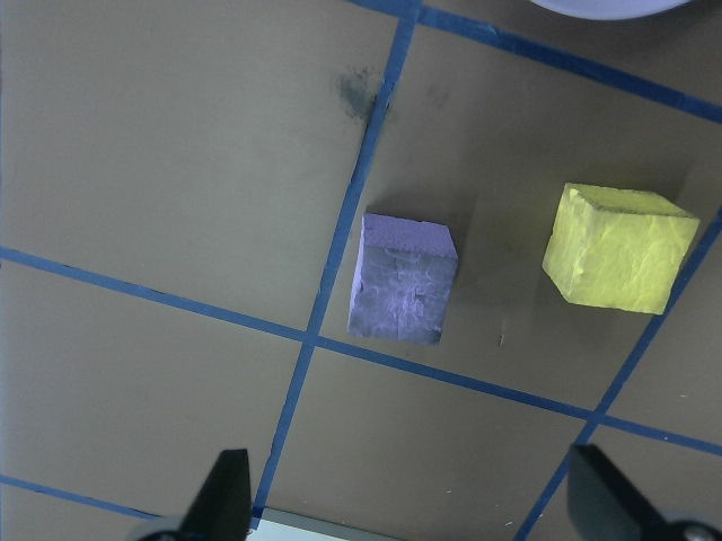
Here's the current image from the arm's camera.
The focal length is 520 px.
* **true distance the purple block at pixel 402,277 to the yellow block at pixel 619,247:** 126 mm
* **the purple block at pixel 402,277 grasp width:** 59 mm
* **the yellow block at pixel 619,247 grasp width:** 78 mm
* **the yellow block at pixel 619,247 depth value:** 300 mm
